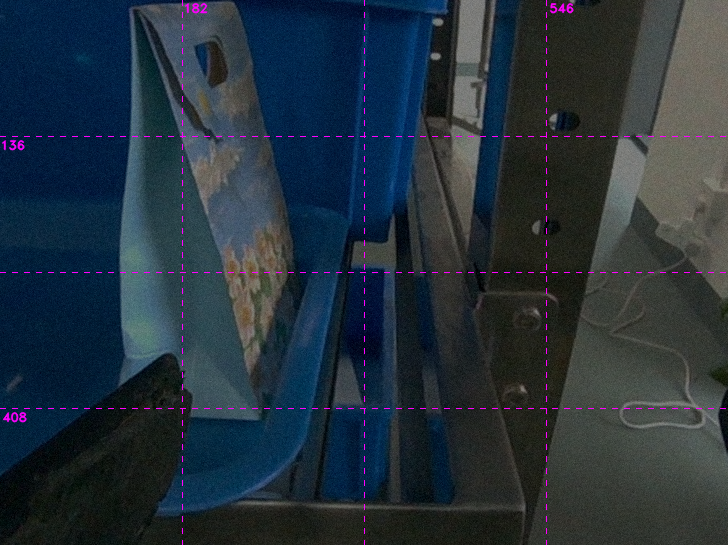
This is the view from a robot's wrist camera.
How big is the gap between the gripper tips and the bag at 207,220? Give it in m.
about 0.154 meters

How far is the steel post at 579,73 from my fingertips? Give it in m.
about 0.184 meters

